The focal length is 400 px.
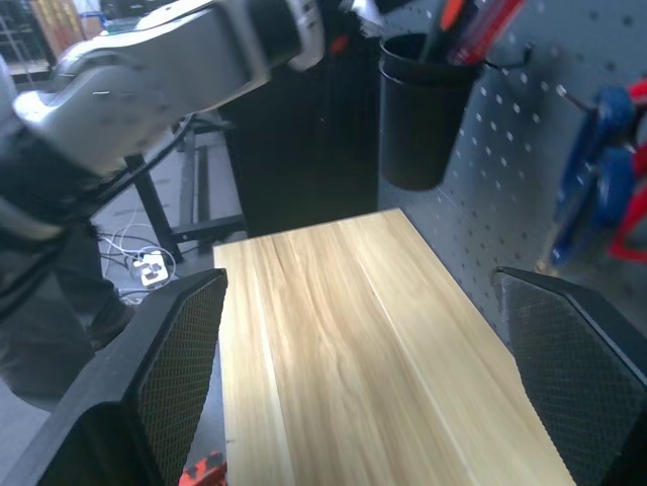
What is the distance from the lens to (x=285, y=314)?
0.476 m

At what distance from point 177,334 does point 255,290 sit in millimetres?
445

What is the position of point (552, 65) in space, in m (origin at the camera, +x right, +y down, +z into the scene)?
(0.166, -0.126, 0.279)

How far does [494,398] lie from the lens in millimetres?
370

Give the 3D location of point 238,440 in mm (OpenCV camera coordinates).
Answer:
(-73, 179, 360)

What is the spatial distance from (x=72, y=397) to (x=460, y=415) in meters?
0.368

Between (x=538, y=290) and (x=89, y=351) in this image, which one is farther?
(x=89, y=351)

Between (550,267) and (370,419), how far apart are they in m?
0.218

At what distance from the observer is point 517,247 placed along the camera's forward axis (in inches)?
14.41

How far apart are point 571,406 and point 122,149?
0.729 feet

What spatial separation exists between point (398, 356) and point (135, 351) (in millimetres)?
380

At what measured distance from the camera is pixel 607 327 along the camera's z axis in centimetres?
6.7

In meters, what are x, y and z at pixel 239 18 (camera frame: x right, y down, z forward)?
(-0.039, -0.110, 0.193)

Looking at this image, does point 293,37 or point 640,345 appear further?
point 293,37

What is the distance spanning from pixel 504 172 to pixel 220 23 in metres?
0.275

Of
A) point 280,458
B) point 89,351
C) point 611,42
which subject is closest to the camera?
point 611,42

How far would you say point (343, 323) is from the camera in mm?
457

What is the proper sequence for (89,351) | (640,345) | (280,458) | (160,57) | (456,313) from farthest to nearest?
(89,351) > (456,313) > (280,458) > (160,57) > (640,345)

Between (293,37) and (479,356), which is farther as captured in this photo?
(479,356)

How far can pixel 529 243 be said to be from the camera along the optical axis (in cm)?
34.8

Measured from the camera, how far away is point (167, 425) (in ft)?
0.222

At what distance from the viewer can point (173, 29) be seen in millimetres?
183

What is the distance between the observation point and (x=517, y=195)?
0.348 meters
